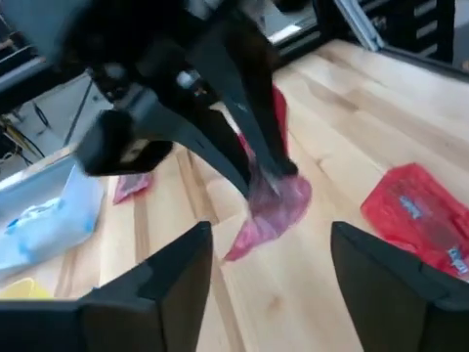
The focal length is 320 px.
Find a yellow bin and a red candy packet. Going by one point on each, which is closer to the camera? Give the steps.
Yellow bin: pixel (22, 289), depth: about 27.1 cm
Red candy packet: pixel (134, 182), depth: about 45.1 cm
Compare the depths: 27.1 < 45.1
Closer: yellow bin
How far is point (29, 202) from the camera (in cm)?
48.2
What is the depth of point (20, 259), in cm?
39.5
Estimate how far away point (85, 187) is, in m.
0.425
